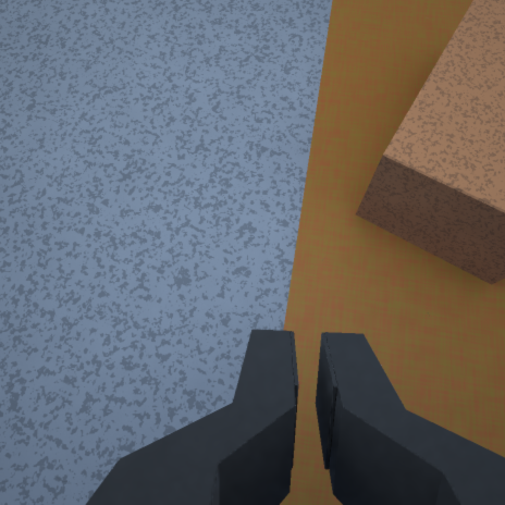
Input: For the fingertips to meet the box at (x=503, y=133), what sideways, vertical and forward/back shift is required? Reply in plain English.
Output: To get to the box: 4.2 in to the right, 2.2 in up and 4.6 in forward.
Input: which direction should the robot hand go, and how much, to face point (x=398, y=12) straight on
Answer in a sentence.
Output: Jog 3.7 in to the right and 5.8 in up.
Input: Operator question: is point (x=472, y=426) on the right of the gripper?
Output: Yes
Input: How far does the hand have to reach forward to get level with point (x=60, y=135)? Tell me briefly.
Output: 7.9 in in the pointing direction.
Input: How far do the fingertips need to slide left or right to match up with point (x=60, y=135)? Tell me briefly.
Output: Something like 6.4 in to the left.
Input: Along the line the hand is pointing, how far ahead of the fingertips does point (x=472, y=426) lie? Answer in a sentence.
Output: I'd say 3.3 in.
